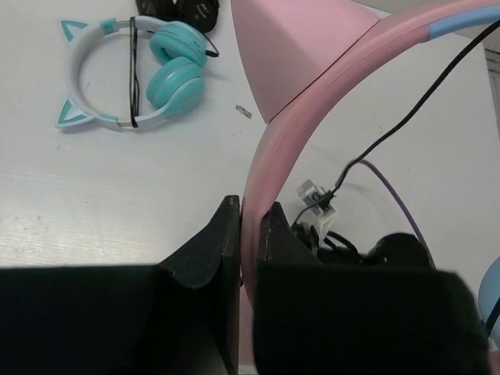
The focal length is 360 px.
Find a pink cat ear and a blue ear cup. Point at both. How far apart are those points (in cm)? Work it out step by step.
Pink cat ear: pixel (296, 26), depth ≈ 10.8 cm
Blue ear cup: pixel (175, 39), depth ≈ 51.3 cm
Difference in the image plane ≈ 19.9 cm
Depth difference = 51.3 − 10.8 = 40.5 cm
Distance = √(difference in the image plane² + depth difference²) = √(19.9² + 40.5²) = 45.1 cm
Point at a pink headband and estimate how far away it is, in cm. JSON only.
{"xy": [310, 44], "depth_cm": 10.6}
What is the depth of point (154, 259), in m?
0.483
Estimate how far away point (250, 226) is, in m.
0.124
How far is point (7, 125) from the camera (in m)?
0.479
